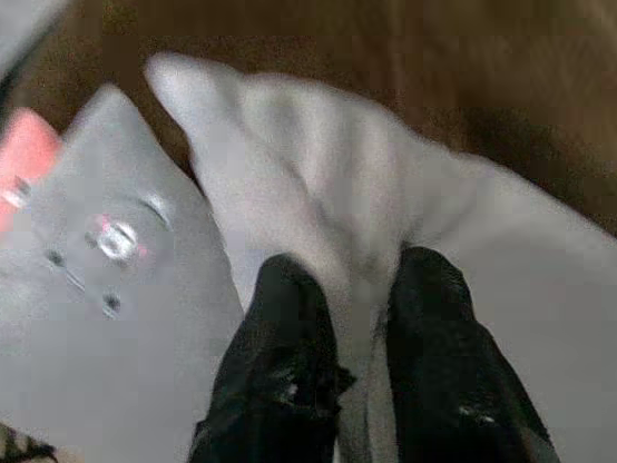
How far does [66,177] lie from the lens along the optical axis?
331 mm

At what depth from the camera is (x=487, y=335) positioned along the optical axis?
2.64 inches

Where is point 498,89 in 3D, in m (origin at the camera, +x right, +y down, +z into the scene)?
(0.111, -0.083, 0.263)

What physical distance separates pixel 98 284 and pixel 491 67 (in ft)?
0.983

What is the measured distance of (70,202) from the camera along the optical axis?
0.334 meters

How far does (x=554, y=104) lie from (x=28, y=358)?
0.378 metres

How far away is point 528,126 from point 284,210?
218 millimetres

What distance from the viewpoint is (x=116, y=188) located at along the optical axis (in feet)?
1.123

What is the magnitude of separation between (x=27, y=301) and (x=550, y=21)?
0.376m

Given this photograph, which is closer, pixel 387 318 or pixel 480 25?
pixel 387 318

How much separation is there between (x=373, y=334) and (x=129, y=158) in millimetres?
324

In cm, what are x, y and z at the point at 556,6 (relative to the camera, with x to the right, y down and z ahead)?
(12.8, -11.6, 23.0)

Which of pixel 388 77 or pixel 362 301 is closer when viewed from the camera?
pixel 362 301

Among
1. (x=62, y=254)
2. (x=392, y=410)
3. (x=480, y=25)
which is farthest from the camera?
(x=62, y=254)

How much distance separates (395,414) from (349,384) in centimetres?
1.0

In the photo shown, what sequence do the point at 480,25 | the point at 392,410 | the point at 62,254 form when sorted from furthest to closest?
the point at 62,254
the point at 480,25
the point at 392,410

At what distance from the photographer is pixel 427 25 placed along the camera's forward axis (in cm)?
27.9

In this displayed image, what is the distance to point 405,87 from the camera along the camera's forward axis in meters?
0.313

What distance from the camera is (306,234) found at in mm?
88

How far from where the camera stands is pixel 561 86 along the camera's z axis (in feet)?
0.772

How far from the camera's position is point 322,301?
0.076m

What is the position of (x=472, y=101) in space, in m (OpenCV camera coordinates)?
(0.102, -0.081, 0.280)

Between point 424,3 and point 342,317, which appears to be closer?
point 342,317
